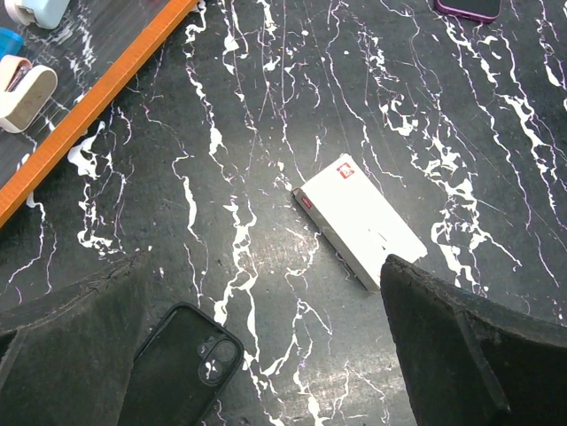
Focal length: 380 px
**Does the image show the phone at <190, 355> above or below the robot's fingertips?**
below

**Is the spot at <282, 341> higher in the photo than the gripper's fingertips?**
no

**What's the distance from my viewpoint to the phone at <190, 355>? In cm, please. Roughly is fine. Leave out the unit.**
32

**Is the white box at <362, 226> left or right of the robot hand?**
right

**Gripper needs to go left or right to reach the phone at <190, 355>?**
left

